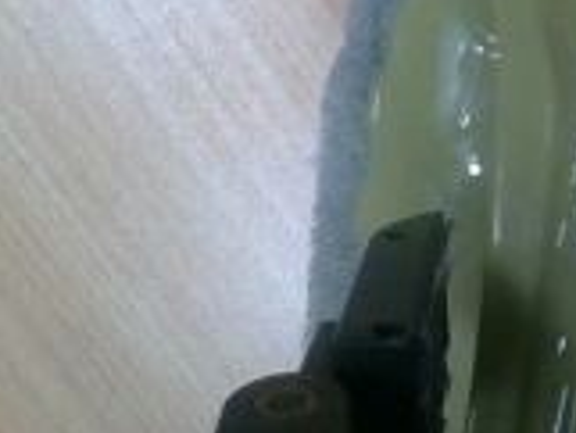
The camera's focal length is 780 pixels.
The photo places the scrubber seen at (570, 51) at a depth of 3.3 in.
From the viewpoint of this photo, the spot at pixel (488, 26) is 3.5 in away.
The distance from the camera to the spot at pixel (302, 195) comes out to 6.2 in.
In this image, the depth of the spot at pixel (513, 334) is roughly 3.5 in.
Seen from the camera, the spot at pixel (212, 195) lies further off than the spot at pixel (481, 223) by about 2.8 in.
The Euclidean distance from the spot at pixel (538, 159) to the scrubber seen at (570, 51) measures 0.5 in.
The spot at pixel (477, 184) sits 3.6 in from the camera.
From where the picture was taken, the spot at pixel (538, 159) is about 3.4 in away.
